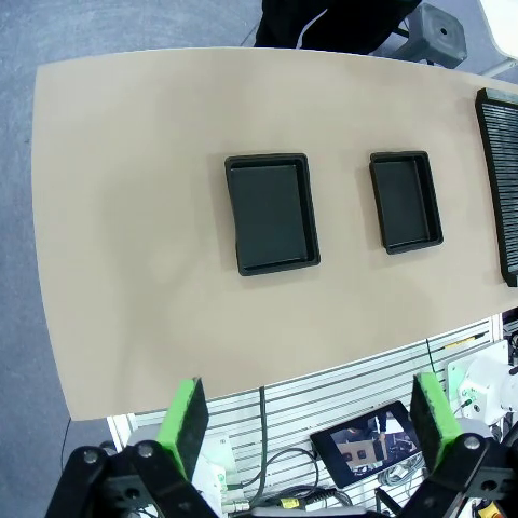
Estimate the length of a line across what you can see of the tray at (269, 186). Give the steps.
True size ≈ 12.9 cm
Edge pixels: (235, 217), (312, 207)
Size in the image = √((312 - 235)² + (217 - 207)²) = 78 px
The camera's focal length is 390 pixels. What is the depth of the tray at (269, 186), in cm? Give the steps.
Depth = focal length · true size / size in the image = 390 · 12.9 / 78 = 64.5 cm
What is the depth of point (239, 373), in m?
0.620
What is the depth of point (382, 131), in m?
0.730
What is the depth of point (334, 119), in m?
0.689
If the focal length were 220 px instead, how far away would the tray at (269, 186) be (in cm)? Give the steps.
Depth = focal length · true size / size in the image = 220 · 12.9 / 78 = 36.4 cm
